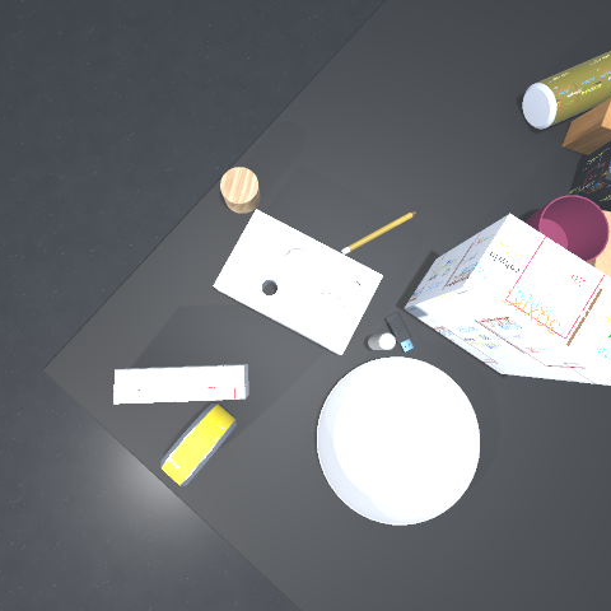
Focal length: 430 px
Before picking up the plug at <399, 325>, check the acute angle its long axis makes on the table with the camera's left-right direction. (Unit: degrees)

Approximately 64°

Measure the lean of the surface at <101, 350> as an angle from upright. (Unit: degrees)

Approximately 90°

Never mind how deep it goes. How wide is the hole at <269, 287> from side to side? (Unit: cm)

Approximately 1.9 centimeters

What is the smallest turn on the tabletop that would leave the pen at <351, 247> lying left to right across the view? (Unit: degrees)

Approximately 29°

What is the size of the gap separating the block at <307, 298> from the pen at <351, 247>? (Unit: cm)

Approximately 0.8 centimeters

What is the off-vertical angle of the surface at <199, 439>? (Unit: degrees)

Approximately 71°

